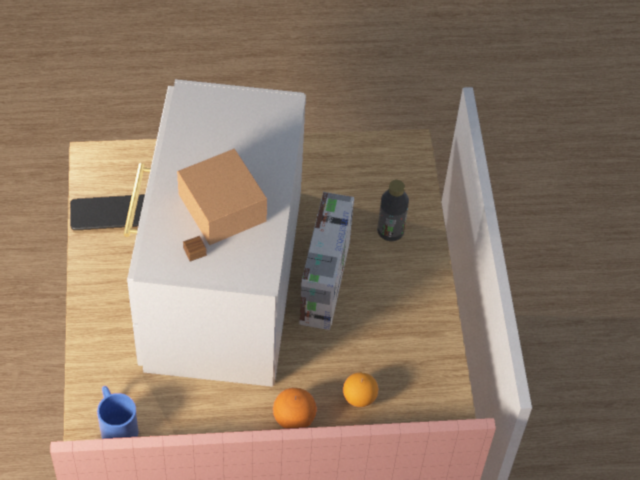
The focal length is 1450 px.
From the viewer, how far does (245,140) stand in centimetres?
259.5

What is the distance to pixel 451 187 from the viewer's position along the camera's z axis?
3.124 metres

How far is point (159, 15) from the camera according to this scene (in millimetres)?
4197

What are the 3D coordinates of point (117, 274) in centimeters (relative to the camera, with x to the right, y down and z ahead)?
(-38.9, 6.6, 278.4)

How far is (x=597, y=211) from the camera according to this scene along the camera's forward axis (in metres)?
3.860

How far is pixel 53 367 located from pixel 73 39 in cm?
107.1

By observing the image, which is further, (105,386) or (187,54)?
(187,54)

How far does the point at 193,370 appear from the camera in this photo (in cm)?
264.0

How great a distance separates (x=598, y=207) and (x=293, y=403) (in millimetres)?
1572

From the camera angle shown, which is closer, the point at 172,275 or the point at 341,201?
the point at 172,275

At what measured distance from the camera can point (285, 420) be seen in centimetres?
256.4

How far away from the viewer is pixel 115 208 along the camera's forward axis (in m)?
2.863

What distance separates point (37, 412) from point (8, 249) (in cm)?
48.3

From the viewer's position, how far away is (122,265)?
2.797 meters

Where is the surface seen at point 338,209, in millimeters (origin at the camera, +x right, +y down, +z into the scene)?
(34, -57, 2702)

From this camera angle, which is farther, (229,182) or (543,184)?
(543,184)

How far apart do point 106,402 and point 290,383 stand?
34.2cm
